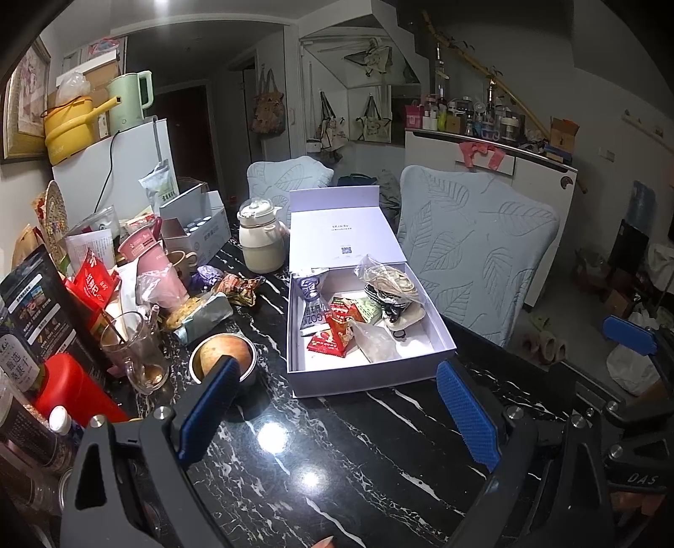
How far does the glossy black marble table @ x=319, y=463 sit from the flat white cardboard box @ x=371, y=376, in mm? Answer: 128
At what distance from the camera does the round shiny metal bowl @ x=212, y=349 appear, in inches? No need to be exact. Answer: 12
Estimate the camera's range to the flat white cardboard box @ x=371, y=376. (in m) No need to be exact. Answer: 0.31
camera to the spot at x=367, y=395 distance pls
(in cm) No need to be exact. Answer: 33
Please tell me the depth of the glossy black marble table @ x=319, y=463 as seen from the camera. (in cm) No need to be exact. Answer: 25
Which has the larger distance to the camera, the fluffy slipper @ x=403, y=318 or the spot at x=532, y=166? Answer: spot at x=532, y=166
